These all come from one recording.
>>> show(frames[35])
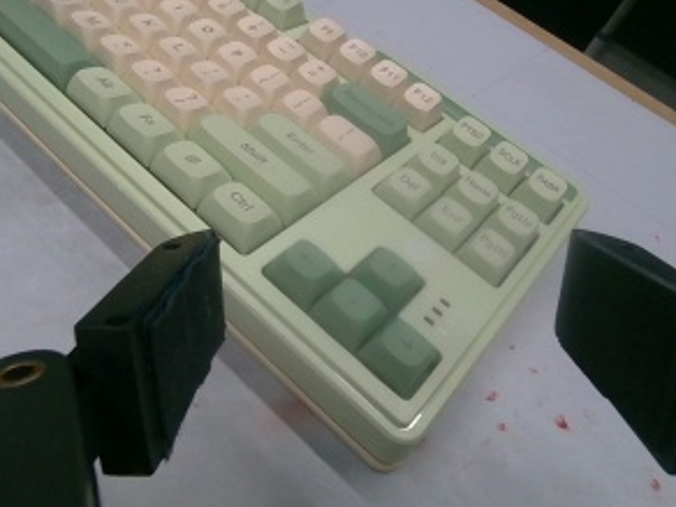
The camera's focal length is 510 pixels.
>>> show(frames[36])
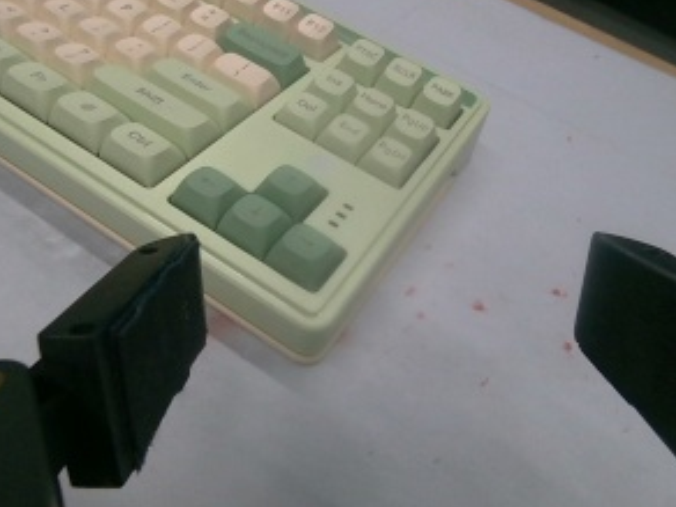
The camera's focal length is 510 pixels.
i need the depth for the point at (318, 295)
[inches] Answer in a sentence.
The picture puts the point at (318, 295) at a depth of 6.0 inches.
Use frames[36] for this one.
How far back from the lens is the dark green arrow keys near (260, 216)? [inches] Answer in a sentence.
The camera sees the dark green arrow keys near (260, 216) at a depth of 6.2 inches.
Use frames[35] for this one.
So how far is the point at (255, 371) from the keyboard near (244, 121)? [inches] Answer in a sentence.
The distance from the point at (255, 371) to the keyboard near (244, 121) is 3.6 inches.
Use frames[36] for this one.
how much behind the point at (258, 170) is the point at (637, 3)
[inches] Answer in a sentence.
The additional distance from the camera to the point at (637, 3), beyond the point at (258, 170), is 47.2 inches.
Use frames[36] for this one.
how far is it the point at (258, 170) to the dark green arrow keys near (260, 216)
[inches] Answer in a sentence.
The distance of the point at (258, 170) from the dark green arrow keys near (260, 216) is about 1.1 inches.
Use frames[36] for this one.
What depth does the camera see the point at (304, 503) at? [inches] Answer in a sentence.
Relative to the camera, the point at (304, 503) sits at a depth of 5.3 inches.
